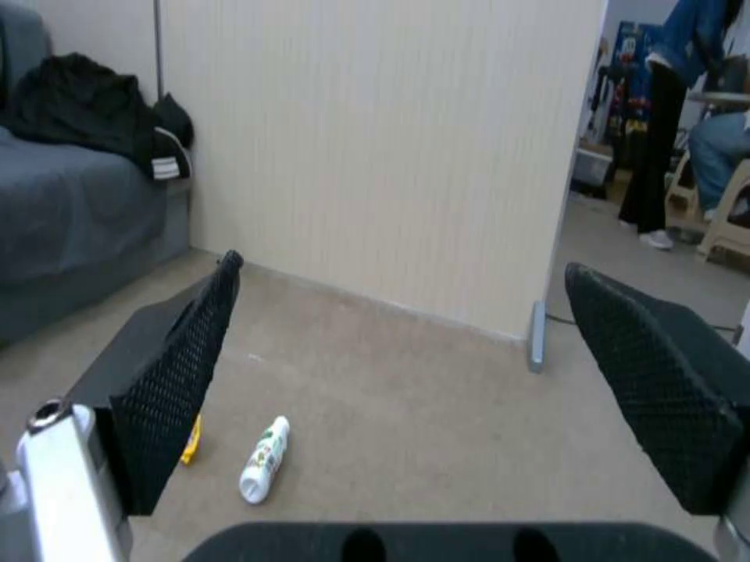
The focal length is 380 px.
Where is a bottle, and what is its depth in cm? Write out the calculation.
Location: (256, 477)
Edges: (253, 453), (278, 465)
Apparent span = sqrt((278 - 253)^2 + (465 - 453)^2) = 28 px
Real span: about 4.5 cm
Depth = focal length * real span / apparent span = 380 * 4.5 / 28 = 61.1 cm
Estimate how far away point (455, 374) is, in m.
0.975
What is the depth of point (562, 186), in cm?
103.8
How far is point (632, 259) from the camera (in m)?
2.057
